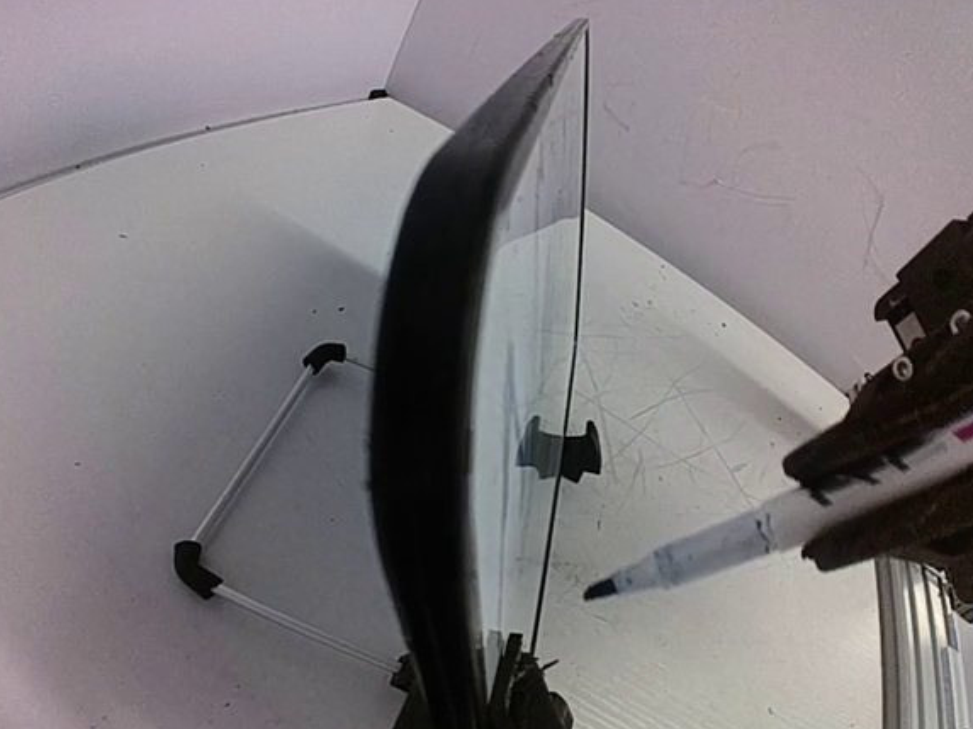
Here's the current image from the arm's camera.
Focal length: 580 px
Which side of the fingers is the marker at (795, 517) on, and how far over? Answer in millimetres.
53 mm to the right
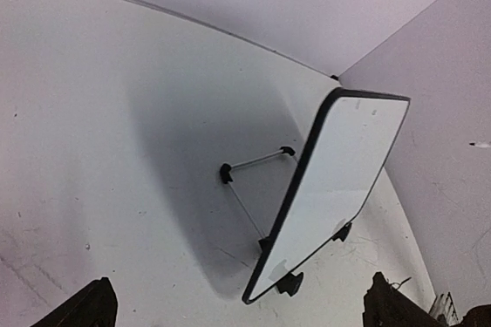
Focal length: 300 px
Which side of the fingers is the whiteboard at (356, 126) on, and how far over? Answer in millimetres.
93 mm to the right
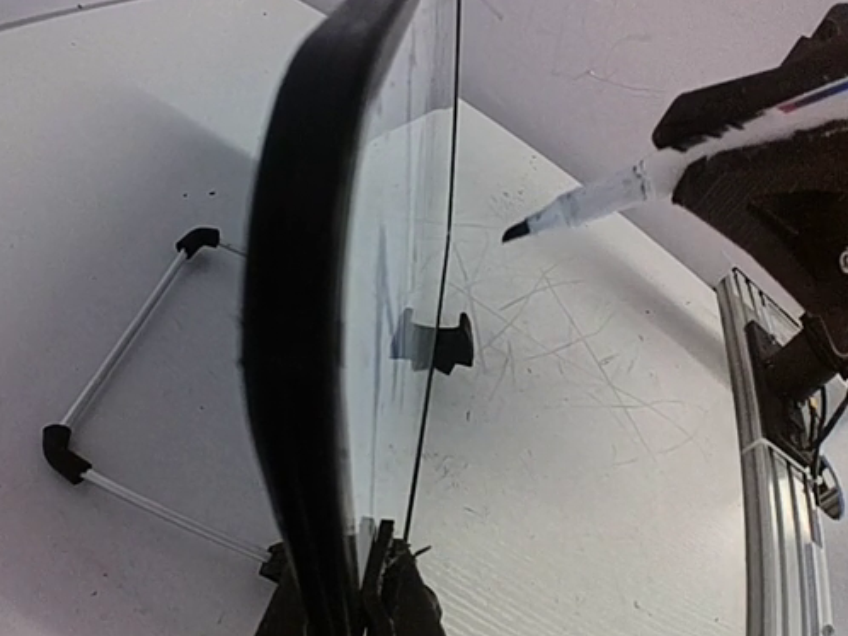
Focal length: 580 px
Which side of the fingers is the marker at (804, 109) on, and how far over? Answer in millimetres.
101 mm to the right
